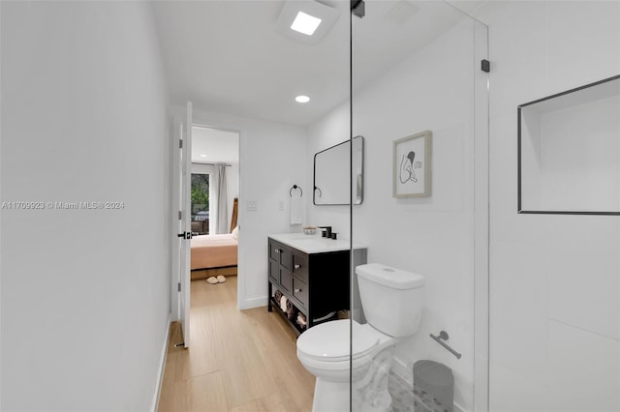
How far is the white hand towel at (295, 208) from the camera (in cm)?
335.4
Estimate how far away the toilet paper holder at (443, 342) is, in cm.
125.5
